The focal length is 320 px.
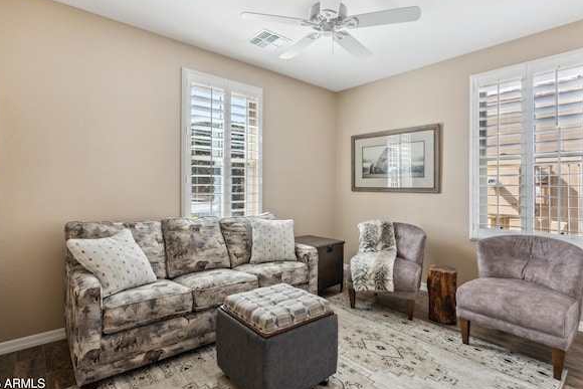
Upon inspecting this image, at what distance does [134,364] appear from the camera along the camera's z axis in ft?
7.33

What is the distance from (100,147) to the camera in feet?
9.69

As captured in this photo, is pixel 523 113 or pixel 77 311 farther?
pixel 523 113

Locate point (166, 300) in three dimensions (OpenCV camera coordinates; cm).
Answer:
(-92, 78, 236)

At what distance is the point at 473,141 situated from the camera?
12.0 feet

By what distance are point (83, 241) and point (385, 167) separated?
3.67m

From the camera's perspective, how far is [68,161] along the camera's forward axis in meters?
2.80

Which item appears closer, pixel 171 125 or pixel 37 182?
pixel 37 182

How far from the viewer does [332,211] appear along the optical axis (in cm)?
521

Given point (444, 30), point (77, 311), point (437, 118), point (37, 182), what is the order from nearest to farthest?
point (77, 311) → point (37, 182) → point (444, 30) → point (437, 118)

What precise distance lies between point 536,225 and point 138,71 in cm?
431

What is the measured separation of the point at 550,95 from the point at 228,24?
3.25 m

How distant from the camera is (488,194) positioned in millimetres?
3556

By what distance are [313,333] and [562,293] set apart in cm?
208

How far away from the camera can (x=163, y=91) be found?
3336 millimetres

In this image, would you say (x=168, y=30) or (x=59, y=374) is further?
(x=168, y=30)

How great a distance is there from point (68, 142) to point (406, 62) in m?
3.80

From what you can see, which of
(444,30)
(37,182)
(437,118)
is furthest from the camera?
(437,118)

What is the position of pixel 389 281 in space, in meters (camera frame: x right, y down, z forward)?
(1.00, 0.89, 3.24)

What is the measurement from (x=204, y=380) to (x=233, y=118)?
277 centimetres

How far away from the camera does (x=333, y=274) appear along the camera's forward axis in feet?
13.0

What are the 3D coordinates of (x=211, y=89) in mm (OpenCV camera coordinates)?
(-931, -1221, 3689)

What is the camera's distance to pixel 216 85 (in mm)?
3740
